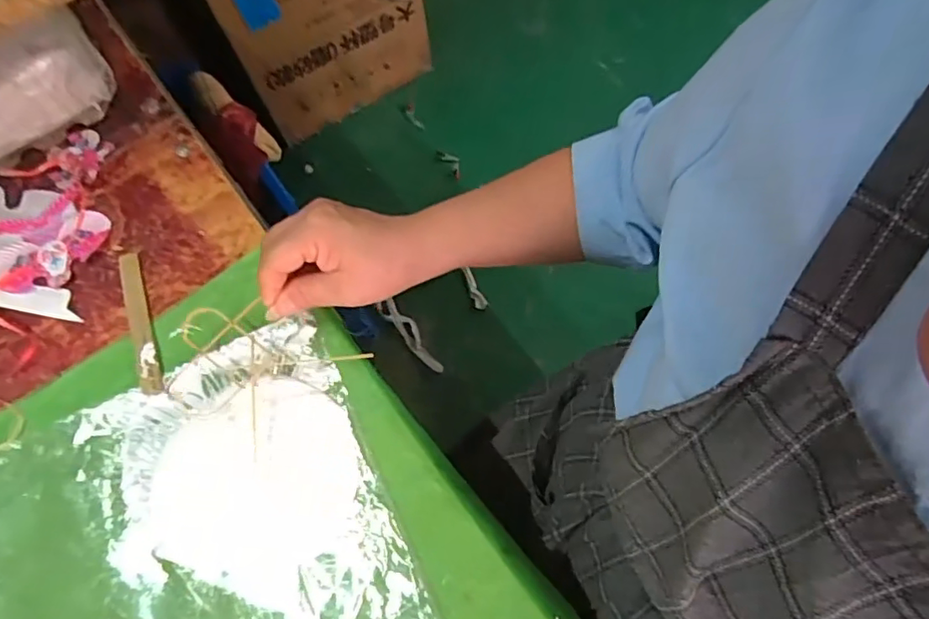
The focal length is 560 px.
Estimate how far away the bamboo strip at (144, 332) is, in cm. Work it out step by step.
Edges: (126, 252), (155, 394)
True size: about 11.0 cm
Size in the image = sqrt((155 - 126)^2 + (394 - 252)^2) = 145 px
Distance = focal length * true size / size in the image = 560 * 11.0 / 145 = 42.5 cm
